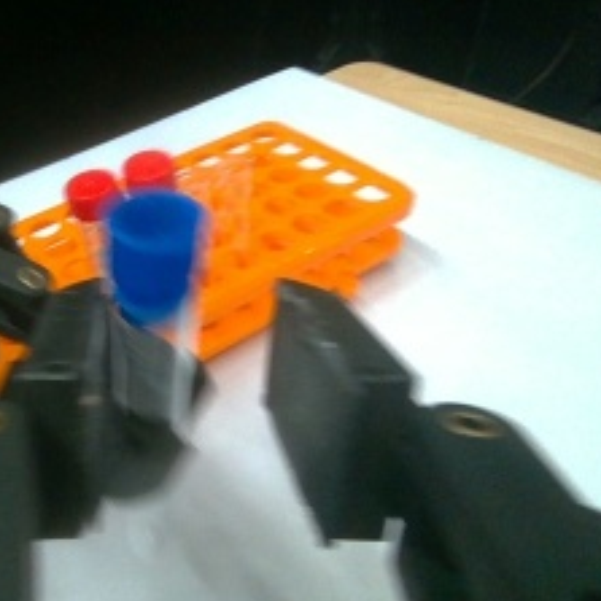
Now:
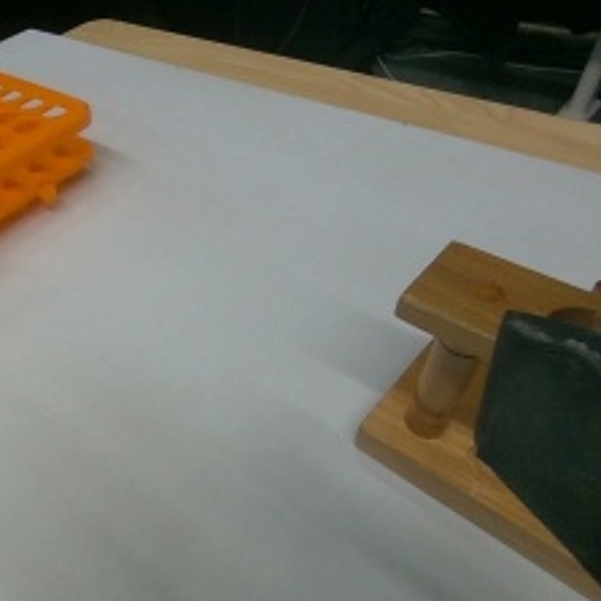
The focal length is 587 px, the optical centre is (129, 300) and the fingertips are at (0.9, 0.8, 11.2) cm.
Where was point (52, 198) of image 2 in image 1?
[349, 290]
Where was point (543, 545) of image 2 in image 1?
out of view
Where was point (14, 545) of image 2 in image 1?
out of view
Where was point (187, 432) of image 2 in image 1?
out of view
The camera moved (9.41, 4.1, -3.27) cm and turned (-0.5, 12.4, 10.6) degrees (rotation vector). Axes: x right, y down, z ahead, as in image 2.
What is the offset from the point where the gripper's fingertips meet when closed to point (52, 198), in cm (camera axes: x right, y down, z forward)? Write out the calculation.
Match in image 1: (349, 290)
Lens distortion: small
Without the rotation = (349, 290) rotated by (0.5, -12.4, -10.6) degrees = (208, 259)
Parallax in x = 208 - 52 = 156 px
Pixels from centre = 208 - 129 = 79 px
Depth = (focal length * move right - pixels from centre * move ahead) / parallax = (587 * 9.41 - 79 * (-3.27)) / 156 = (5523.67 - (-258.33)) / 156 = 5782 / 156 = 37.1 cm
Right of the camera = (x - centre x) * depth / focal length = (52 - 129) * 37.1 / 587 = -4.9 cm
Down from the camera = (y - centre y) * depth / focal length = (198 - 300) * 37.1 / 587 = -6.4 cm
From the fingertips = (right, down, depth) - fingertips = (-4.9, -6.4, 37.1) - (0.9, 0.8, 11.2) = (-5.8, -7.2, 25.9) cm
If I closed now, would that point be between the fingertips? no
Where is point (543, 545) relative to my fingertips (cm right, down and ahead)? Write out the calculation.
Match in image 1: out of view, so can't triangulate
Depth ≈ 18.8 cm
Right of the camera ≈ 13.4 cm
Down from the camera ≈ 8.0 cm
From the fingertips = (right, down, depth) - fingertips = (13.4, 8.0, 18.8) - (0.9, 0.8, 11.2) = (12.5, 7.2, 7.6) cm
If I closed now, would that point be between the fingertips? no
